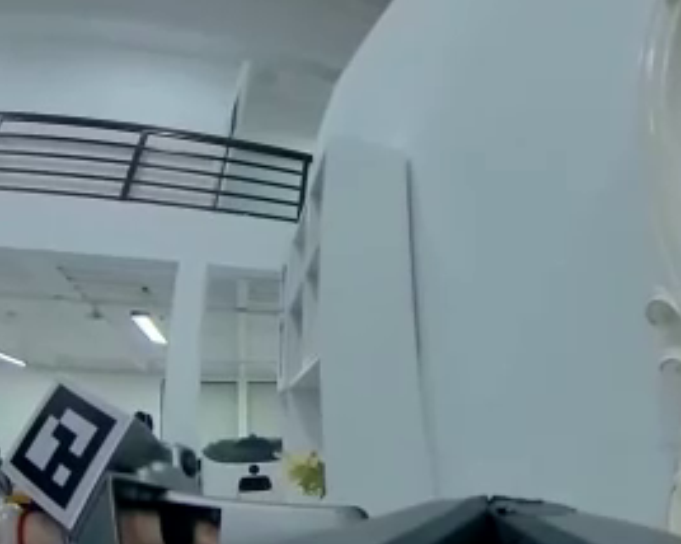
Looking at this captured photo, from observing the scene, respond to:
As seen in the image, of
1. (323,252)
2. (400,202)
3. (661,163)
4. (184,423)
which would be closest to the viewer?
(661,163)

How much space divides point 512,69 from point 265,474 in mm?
2114

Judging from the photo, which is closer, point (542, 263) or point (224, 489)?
point (542, 263)

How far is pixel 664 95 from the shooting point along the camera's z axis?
0.977ft

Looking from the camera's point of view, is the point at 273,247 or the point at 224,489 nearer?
the point at 224,489

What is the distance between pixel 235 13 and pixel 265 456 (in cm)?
479.5

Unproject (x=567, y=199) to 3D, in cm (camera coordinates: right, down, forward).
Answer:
(33.9, -12.0, 51.4)

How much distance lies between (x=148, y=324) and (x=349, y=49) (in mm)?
3975

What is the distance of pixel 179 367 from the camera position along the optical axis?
2.94 m

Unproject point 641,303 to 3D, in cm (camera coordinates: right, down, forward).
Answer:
(35.6, 3.4, 36.2)

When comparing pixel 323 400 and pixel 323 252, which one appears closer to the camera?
pixel 323 400

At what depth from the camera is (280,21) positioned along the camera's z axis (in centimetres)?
450.1

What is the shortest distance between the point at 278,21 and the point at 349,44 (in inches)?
35.71

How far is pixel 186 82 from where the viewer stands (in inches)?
181.71

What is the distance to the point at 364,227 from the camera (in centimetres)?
109.0

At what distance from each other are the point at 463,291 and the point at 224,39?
517.3 centimetres

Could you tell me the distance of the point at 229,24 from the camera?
4.54 meters

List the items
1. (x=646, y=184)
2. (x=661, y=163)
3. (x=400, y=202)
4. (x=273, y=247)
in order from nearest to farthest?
(x=661, y=163) < (x=646, y=184) < (x=400, y=202) < (x=273, y=247)

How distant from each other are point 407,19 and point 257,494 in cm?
241.2

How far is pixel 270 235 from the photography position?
3.60m

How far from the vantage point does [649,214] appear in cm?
36.3

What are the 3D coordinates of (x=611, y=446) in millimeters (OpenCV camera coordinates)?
(332, 228, 374)

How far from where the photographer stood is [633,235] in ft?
1.26
